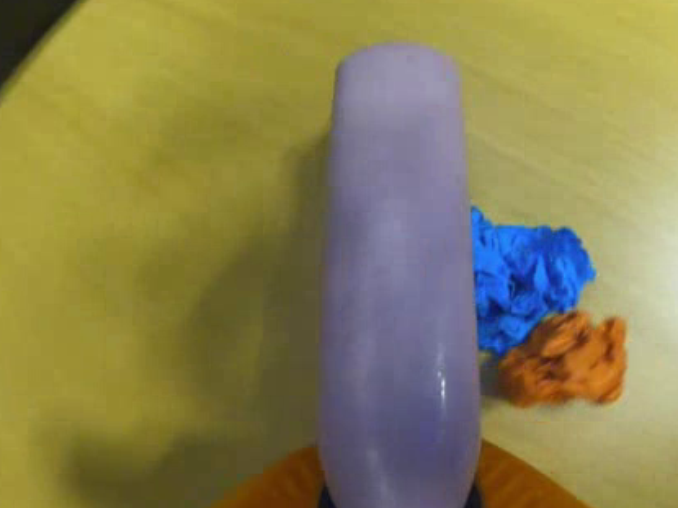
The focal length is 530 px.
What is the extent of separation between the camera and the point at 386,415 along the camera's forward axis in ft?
0.34

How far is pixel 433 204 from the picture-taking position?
11.6 centimetres

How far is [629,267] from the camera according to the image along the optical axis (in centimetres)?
16.6

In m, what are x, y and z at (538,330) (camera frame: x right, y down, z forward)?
(0.058, 0.027, 0.145)

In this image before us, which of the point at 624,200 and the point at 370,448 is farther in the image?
the point at 624,200

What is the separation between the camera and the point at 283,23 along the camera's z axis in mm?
198

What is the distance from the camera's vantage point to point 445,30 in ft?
0.61

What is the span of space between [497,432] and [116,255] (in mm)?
161

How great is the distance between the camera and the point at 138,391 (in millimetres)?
189

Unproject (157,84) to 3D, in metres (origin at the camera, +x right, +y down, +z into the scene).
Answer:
(-0.079, -0.080, 0.203)

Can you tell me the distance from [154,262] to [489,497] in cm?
14.8

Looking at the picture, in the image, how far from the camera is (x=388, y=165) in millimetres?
119

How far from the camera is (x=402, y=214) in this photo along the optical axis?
0.12 metres

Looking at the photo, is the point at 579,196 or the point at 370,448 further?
the point at 579,196

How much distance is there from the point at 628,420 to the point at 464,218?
116 millimetres

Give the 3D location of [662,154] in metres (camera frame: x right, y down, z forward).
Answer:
(0.123, -0.041, 0.168)

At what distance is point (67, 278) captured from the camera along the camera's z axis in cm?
19.9

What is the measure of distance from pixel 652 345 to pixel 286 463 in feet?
0.43

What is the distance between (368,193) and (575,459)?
0.440ft

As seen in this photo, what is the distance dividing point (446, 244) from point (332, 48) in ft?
0.40

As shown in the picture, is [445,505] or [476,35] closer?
[445,505]
